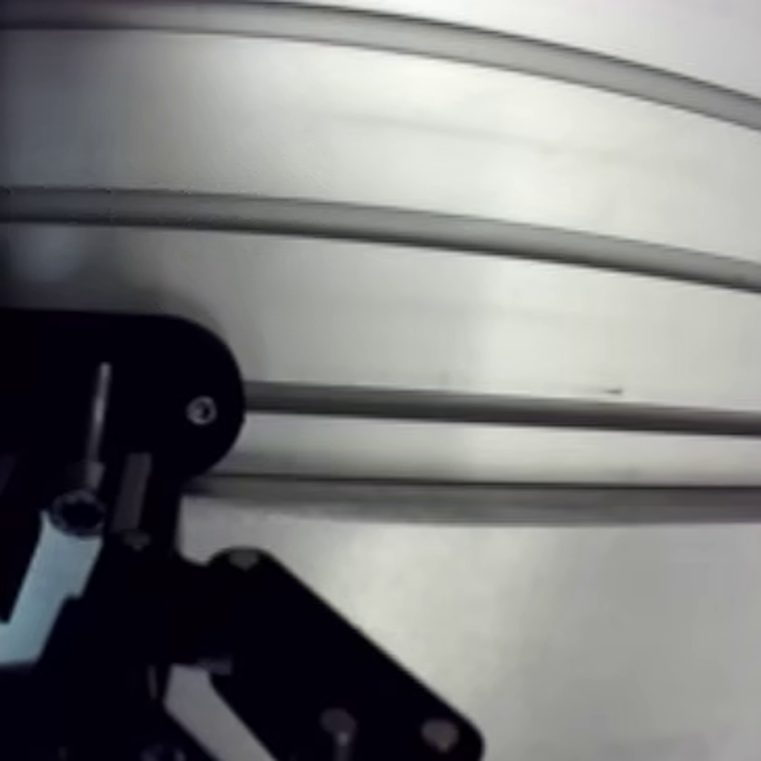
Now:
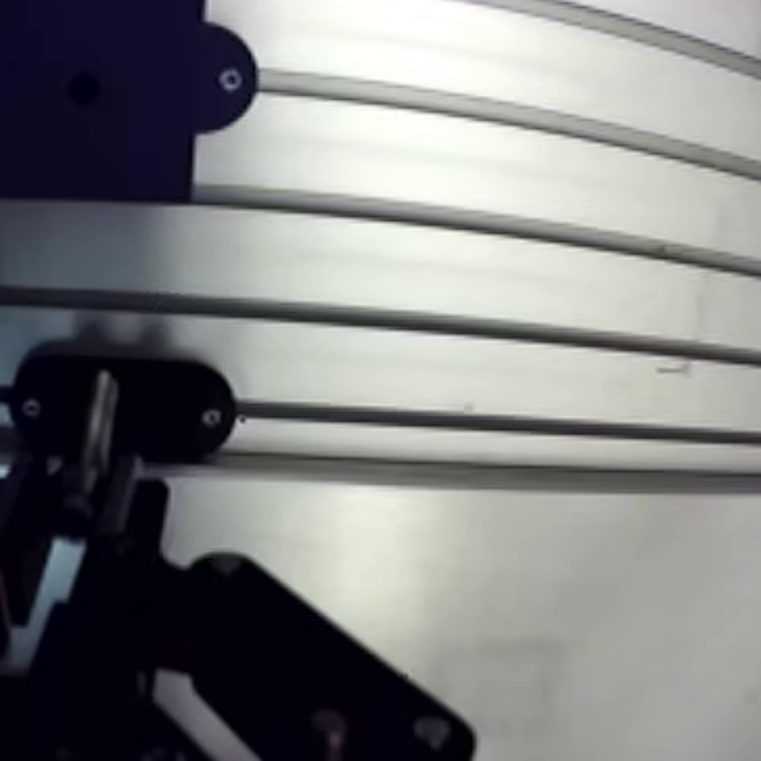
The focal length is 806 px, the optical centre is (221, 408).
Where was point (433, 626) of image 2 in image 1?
[538, 733]
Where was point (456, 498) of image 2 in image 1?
[589, 540]
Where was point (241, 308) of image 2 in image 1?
[241, 215]
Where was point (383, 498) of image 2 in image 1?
[479, 544]
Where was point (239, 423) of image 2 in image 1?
[249, 421]
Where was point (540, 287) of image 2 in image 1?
[711, 194]
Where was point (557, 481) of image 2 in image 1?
[725, 508]
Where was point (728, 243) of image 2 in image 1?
out of view
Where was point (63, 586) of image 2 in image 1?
out of view
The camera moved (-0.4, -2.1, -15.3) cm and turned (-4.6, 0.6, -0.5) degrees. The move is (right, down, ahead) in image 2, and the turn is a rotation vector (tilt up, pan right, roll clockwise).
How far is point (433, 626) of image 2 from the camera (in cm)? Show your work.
In image 1: (538, 733)
Lens distortion: too large to triangulate
Depth ≈ 43.2 cm
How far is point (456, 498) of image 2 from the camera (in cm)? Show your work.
In image 1: (589, 540)
Lens distortion: too large to triangulate
Depth ≈ 39.1 cm
